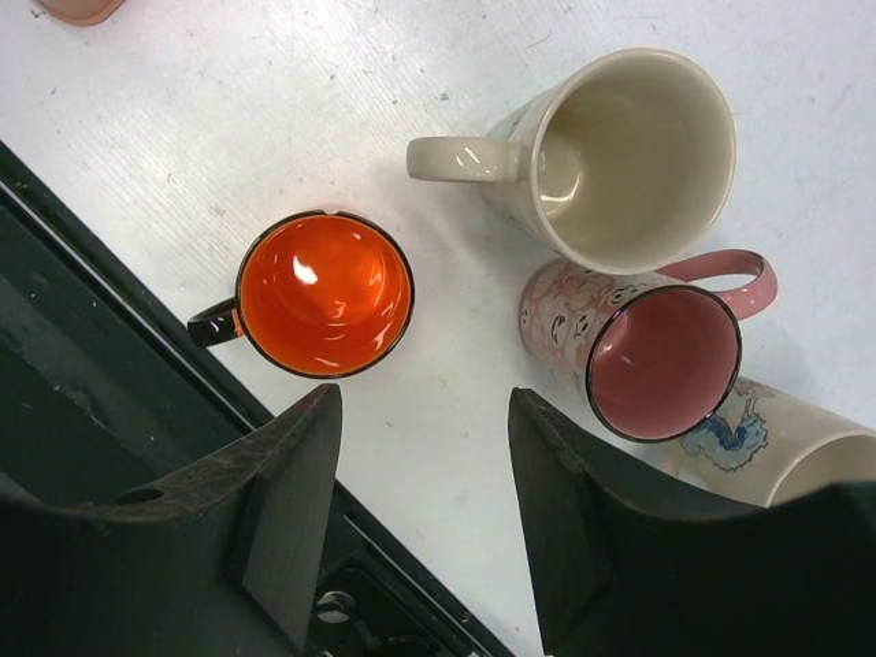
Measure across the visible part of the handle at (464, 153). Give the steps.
Actual size ~ 1.8 cm
Edges: (464, 137), (464, 181)
Size in the image = 181 - 137 = 44 px
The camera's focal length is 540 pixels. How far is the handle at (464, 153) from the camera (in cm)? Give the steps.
Depth = focal length * actual size / size in the image = 540 * 1.8 / 44 = 22.1 cm
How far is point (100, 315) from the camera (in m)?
0.34
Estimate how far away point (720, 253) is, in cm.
31.5
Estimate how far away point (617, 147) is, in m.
0.30
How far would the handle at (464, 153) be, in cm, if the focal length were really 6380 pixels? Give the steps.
Depth = focal length * actual size / size in the image = 6380 * 1.8 / 44 = 261.0 cm
